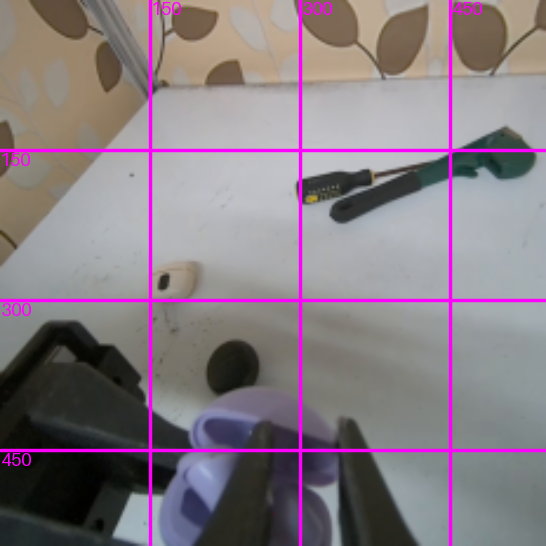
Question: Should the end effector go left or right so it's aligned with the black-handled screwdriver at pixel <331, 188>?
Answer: Right

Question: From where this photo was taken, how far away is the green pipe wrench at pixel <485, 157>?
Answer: 37.4 centimeters

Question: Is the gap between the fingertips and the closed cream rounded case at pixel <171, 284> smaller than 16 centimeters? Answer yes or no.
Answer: No

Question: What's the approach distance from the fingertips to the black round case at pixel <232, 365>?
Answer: 16.5 centimeters

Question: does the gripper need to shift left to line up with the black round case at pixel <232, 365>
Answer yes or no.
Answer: Yes

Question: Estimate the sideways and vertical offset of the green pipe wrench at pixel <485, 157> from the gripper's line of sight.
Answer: 20.8 centimeters right and 0.5 centimeters up

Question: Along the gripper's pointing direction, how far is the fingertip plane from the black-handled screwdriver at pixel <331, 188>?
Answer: 32.0 centimeters

